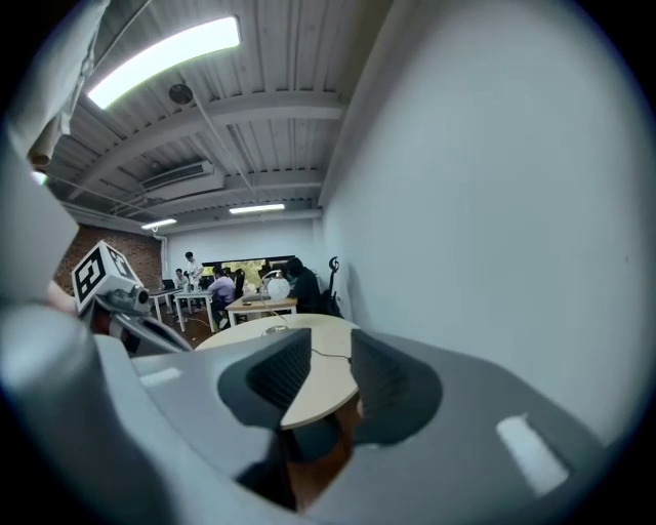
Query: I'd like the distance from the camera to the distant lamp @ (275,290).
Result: Depth: 83.9 centimetres.
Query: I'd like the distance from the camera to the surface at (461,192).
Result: Depth: 47.6 centimetres.
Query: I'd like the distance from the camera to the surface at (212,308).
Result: Depth: 242.4 centimetres.
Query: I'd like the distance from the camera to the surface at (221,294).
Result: Depth: 250.7 centimetres.
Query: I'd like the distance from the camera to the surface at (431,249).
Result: Depth: 68.8 centimetres.
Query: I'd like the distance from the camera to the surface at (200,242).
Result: Depth: 394.9 centimetres.
